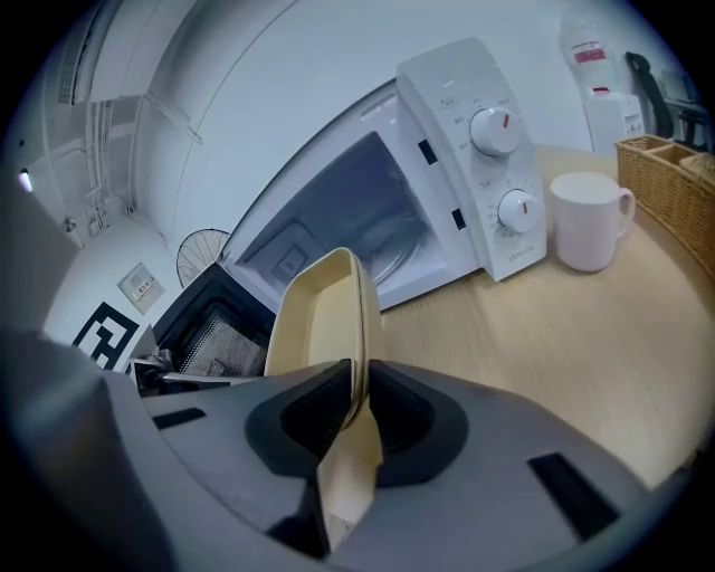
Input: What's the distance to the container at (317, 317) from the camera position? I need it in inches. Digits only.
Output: 8.0
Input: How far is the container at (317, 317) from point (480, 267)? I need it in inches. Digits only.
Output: 9.1
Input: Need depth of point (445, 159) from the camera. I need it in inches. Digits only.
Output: 5.1
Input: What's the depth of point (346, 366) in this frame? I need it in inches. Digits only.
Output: 3.9
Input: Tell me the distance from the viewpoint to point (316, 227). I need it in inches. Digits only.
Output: 18.9
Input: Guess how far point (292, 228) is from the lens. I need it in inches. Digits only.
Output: 17.4
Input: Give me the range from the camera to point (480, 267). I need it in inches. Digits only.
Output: 8.2
